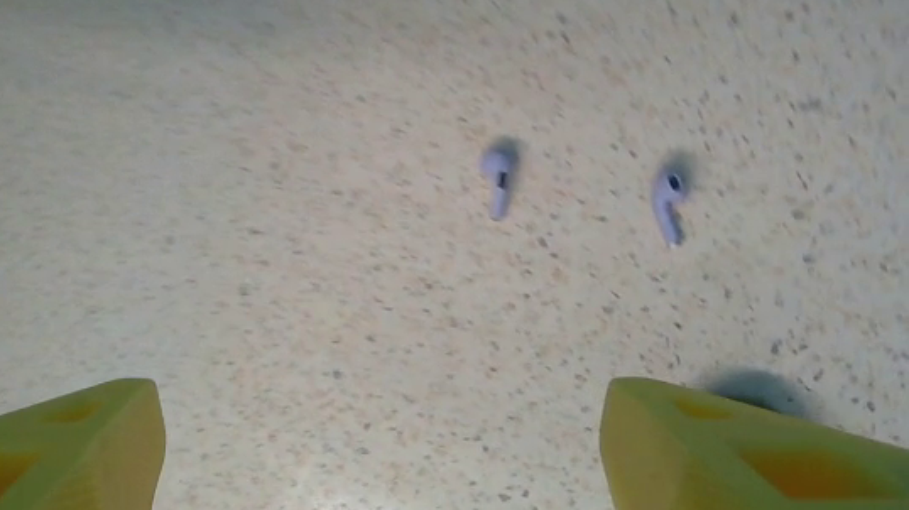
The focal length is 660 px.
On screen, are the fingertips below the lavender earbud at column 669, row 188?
Yes.
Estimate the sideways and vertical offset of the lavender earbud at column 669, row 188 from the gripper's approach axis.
Right: 11.9 cm; down: 5.4 cm.
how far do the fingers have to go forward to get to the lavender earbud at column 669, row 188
16.7 cm.
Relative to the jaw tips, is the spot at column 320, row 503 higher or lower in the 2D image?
Lower.
